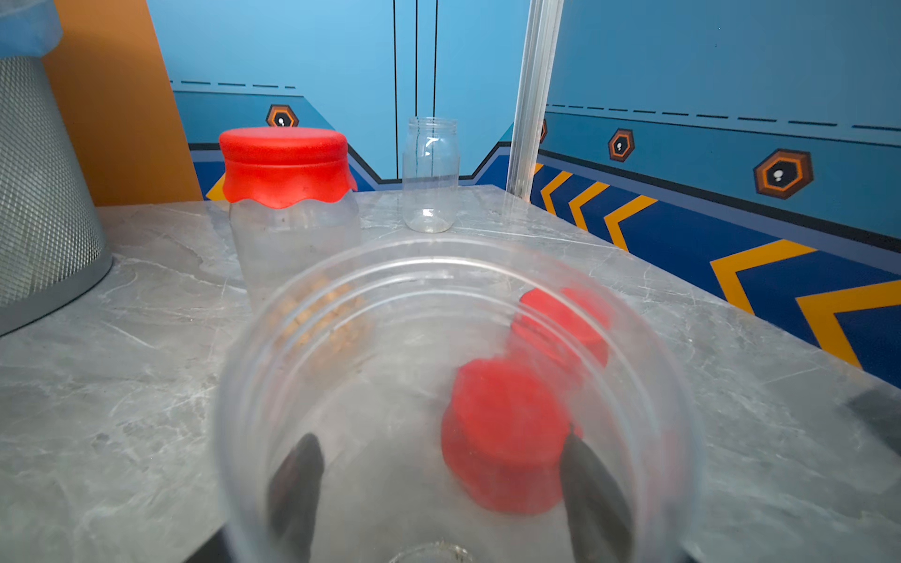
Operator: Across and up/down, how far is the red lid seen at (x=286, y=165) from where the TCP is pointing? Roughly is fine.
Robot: Centering the claw on the red lid seen at (x=286, y=165) means moving it 8 cm to the left and 6 cm up.
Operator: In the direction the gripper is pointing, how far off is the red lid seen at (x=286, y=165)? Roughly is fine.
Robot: Projected onto the approach axis, the distance from the fingertips to the red lid seen at (x=286, y=165) comes to 10 cm.
